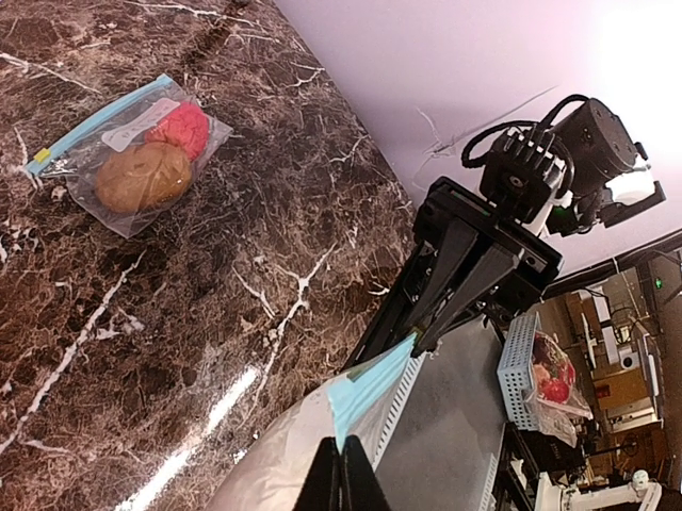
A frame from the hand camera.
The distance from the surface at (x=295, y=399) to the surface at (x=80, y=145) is thirteen inches.
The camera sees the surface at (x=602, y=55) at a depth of twenty inches.
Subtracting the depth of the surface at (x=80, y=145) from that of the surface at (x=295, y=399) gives four inches.
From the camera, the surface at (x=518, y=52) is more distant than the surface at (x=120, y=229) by thirteen inches.
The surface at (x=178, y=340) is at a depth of twelve inches.
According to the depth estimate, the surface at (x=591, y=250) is twenty-seven inches from the camera.
